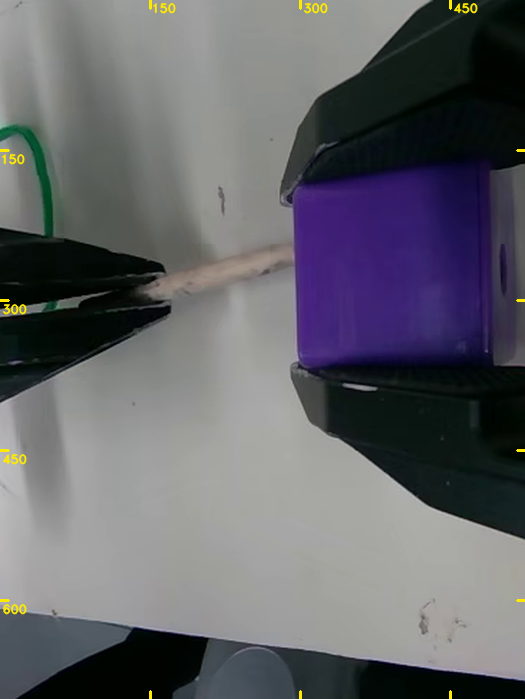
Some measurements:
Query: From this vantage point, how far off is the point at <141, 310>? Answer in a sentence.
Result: The depth is 11.4 centimeters.
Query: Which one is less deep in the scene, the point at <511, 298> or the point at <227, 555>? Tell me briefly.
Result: The point at <511, 298>.
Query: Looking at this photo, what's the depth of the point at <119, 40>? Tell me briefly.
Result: 12.7 centimeters.
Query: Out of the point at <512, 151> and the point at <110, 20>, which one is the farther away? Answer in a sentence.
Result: The point at <110, 20> is the more distant one.
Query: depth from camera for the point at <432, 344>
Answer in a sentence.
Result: It's roughly 7.4 centimeters from the lens.
